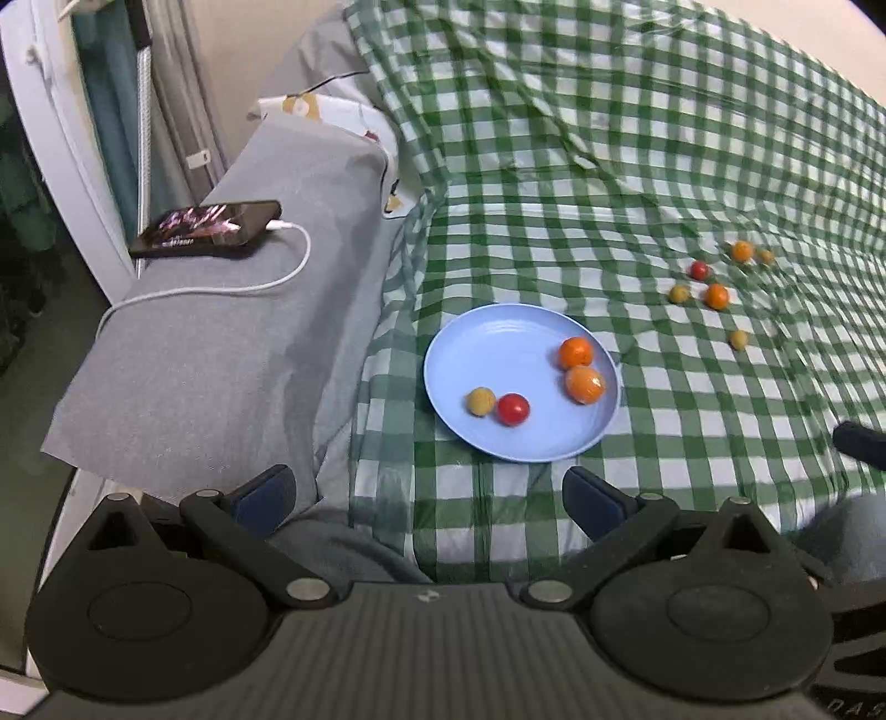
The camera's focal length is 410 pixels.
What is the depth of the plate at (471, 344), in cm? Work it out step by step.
Physical span ≈ 19.6 cm
Opposite edges: (427, 349), (614, 416)
Span in pixels = √((614 − 427)² + (416 − 349)²) = 199 px
Distance from the camera = focal length × physical span / span in pixels = 410 × 19.6 / 199 = 40.4 cm
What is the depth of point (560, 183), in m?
0.630
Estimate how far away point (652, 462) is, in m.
0.350
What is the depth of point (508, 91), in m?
0.557
